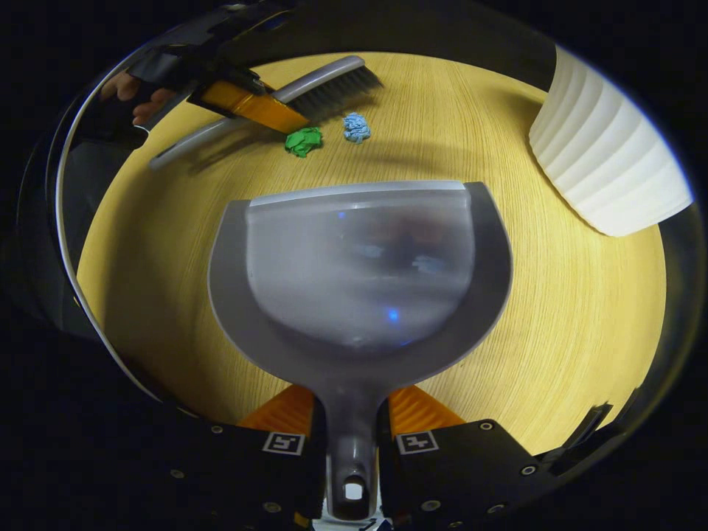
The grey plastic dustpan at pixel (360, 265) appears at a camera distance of 16.0 centimetres.
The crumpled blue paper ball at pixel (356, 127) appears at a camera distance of 16.7 centimetres.
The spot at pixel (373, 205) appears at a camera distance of 16.5 centimetres.
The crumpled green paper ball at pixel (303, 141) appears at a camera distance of 17.3 centimetres.
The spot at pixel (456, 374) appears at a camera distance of 13.2 centimetres.
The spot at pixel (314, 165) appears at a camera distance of 18.3 centimetres.
